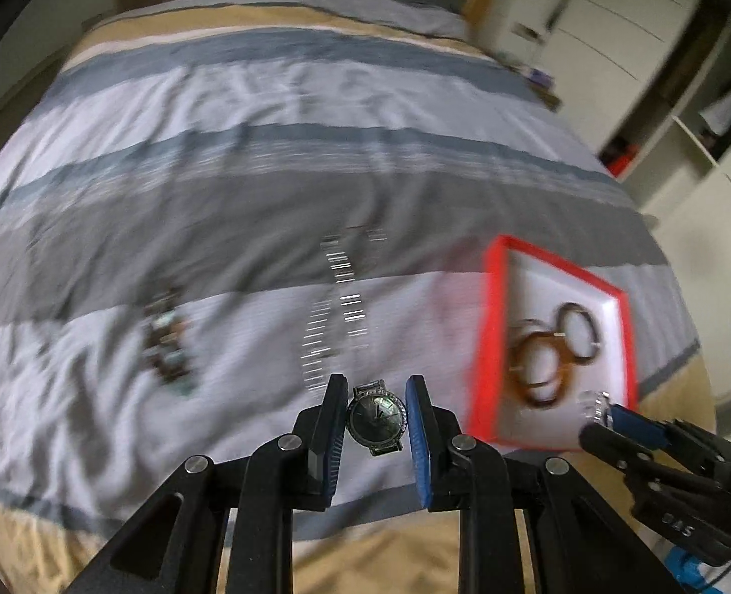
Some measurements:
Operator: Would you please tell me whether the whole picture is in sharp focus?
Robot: No, the gripper in front is fairly sharp, but much of the background is blurred.
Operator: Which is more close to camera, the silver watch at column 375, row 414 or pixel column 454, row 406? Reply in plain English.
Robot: Measured from the camera, the closer of the silver watch at column 375, row 414 and pixel column 454, row 406 is the silver watch at column 375, row 414.
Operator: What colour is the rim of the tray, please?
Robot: Bright red.
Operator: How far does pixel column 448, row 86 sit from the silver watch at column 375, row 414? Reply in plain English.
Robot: A straight line from the silver watch at column 375, row 414 to pixel column 448, row 86 would be 730 millimetres long.
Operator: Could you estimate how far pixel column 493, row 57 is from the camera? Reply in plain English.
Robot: Measured from the camera, pixel column 493, row 57 is 1255 millimetres away.
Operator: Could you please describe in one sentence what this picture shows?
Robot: A black gripper holds a watch above a bed with a striped cover, where bracelet-like items lie beside a red-rimmed white tray holding round bands, and another gripper reaches in from the right.
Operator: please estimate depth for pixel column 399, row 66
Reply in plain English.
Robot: The camera's distance to pixel column 399, row 66 comes out to 594 millimetres.
